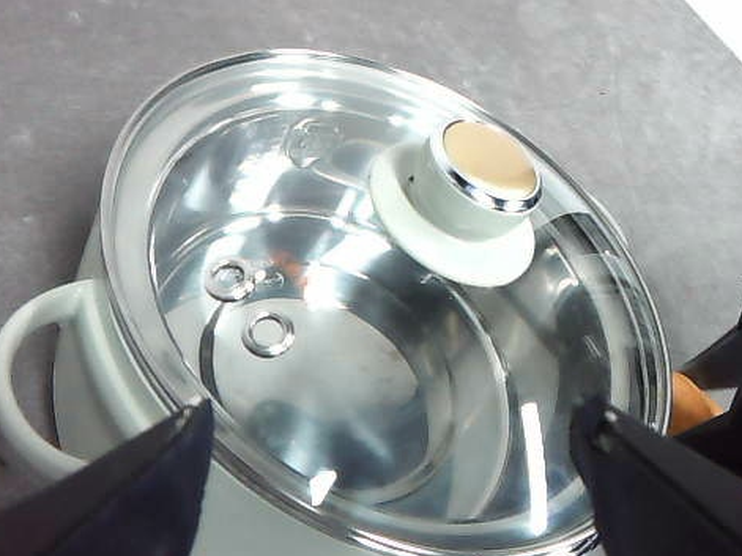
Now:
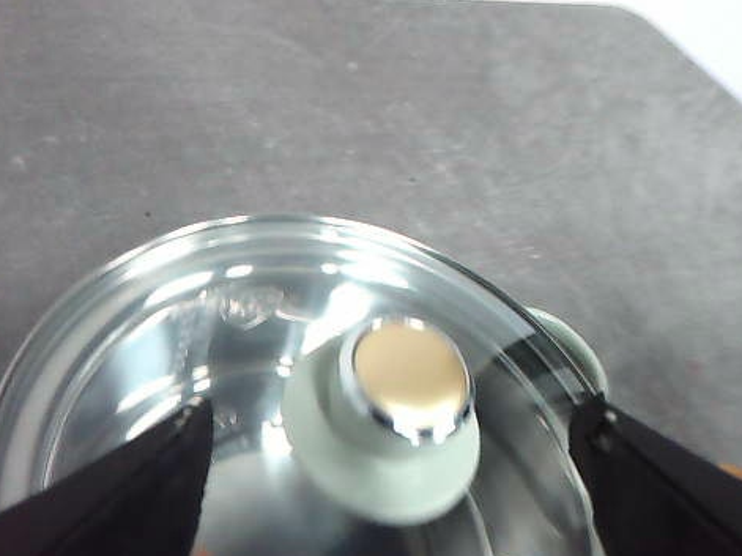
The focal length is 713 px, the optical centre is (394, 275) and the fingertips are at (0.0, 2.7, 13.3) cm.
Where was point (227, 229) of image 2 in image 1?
[309, 59]
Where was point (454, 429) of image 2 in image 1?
[522, 209]
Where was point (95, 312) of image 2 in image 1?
[194, 105]
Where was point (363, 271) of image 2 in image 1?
[424, 128]
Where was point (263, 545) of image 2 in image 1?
[311, 367]
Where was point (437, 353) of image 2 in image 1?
[512, 152]
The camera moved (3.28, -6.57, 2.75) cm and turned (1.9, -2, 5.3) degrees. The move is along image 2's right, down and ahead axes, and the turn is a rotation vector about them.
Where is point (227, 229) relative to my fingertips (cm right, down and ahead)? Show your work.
Same point in image 1: (309, 59)
Lens distortion: small
With the camera's turn undone = (309, 59) rotated by (-1.9, 2, -5.3) degrees = (317, 93)
Shift in y = 93 - 229 = -136 px
Pixels from centre = 93 - 275 = -182 px
Depth = (focal length * move down - pixels from centre * move ahead) / shift = (713 * (-6.57) - (-182) * 2.75) / (-136) = (-4684.41 - (-500.5)) / (-136) = -4183.91 / (-136) = 30.8 cm
Right of the camera = (x - centre x) * depth / focal length = (227 - 394) * 30.8 / 713 = -7.2 cm
Down from the camera = (y - centre y) * depth / focal length = (229 - 275) * 30.8 / 713 = -2.0 cm
Offset = (right, down, depth) - fingertips = (-7.2, -2.0, 30.8) - (0.0, 2.7, 13.3) = (-7.2, -4.7, 17.5) cm
Between the fingers? no
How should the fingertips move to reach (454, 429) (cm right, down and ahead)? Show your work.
Same point in image 1: (522, 209)
Lens distortion: small
With the camera's turn undone = (522, 209) rotated by (-1.9, 2, -5.3) degrees = (542, 220)
Shift in y = 220 - 429 = -209 px
Pixels from centre = 220 - 275 = -55 px
Depth = (focal length * move down - pixels from centre * move ahead) / shift = (713 * (-6.57) - (-55) * 2.75) / (-209) = (-4684.41 - (-151.25)) / (-209) = -4533.16 / (-209) = 21.7 cm
Right of the camera = (x - centre x) * depth / focal length = (454 - 394) * 21.7 / 713 = 1.8 cm
Down from the camera = (y - centre y) * depth / focal length = (429 - 275) * 21.7 / 713 = 4.7 cm
Offset = (right, down, depth) - fingertips = (1.8, 4.7, 21.7) - (0.0, 2.7, 13.3) = (1.8, 2.0, 8.4) cm
Between the fingers? no
